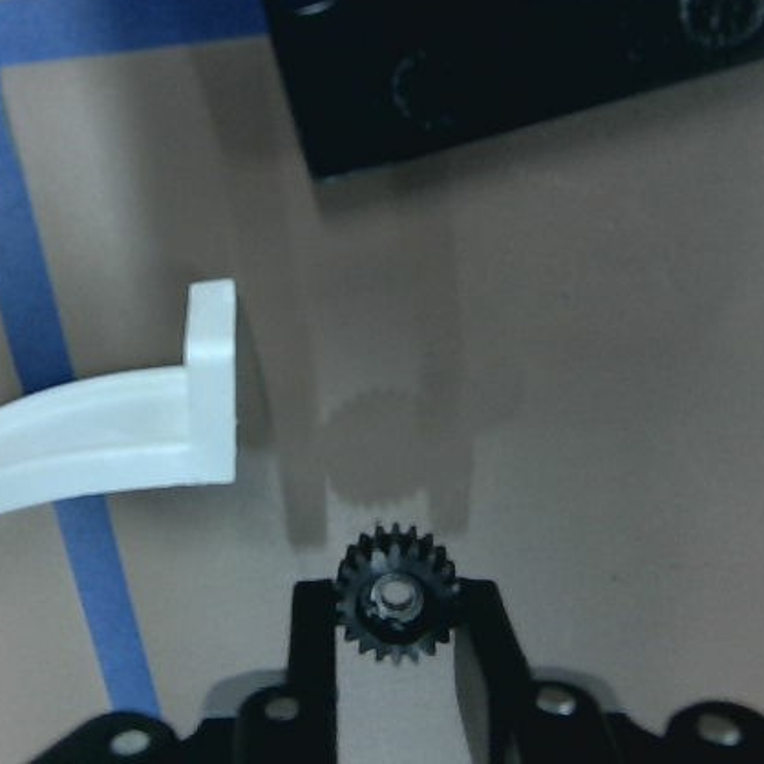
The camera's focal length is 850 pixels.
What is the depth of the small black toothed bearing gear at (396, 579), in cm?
14.7
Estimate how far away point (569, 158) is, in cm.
14.6
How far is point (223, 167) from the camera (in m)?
0.142
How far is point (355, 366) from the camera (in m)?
0.158
